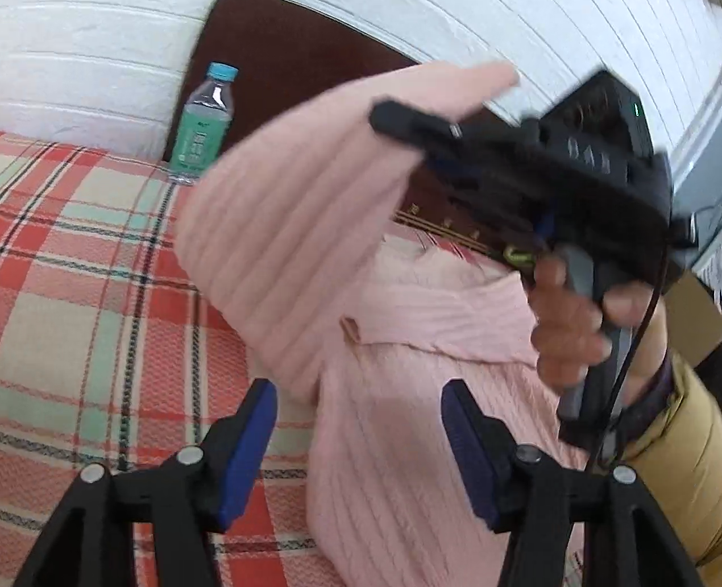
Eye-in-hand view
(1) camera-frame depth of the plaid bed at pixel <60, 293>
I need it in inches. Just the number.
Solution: 7.9
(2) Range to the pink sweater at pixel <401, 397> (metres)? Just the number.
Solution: 0.297
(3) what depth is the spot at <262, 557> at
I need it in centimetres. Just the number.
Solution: 16.3
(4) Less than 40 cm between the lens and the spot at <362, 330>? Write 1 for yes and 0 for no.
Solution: 1
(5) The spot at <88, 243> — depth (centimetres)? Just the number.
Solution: 24.7
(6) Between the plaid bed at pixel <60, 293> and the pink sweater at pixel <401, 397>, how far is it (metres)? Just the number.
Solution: 0.302
